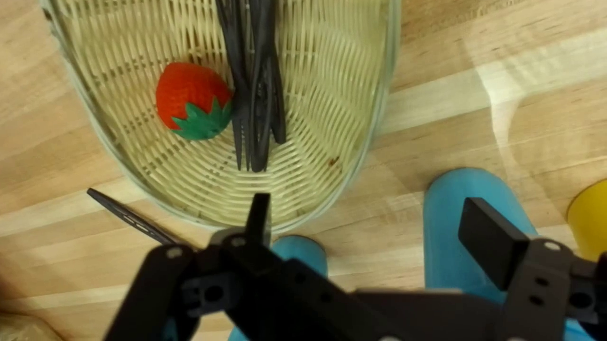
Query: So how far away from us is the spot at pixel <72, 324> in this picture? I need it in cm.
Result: The depth is 51.0 centimeters.
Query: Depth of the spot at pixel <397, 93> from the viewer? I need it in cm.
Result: I'd estimate 20.8 centimeters.
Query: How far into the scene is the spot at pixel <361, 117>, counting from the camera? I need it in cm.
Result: It's roughly 17.4 centimeters from the lens.
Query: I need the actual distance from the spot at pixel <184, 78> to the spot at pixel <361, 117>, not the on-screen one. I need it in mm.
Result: Straight line: 97 millimeters.
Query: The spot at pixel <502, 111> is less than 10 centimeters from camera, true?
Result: Nope.
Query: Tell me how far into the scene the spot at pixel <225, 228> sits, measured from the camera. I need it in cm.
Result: The depth is 22.5 centimeters.
